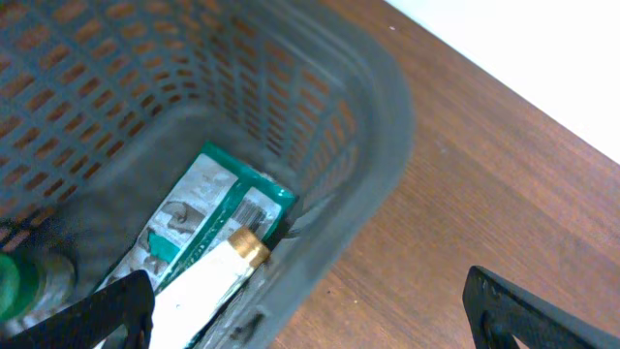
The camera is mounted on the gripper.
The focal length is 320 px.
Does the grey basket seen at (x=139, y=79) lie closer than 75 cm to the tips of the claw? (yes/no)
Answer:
yes
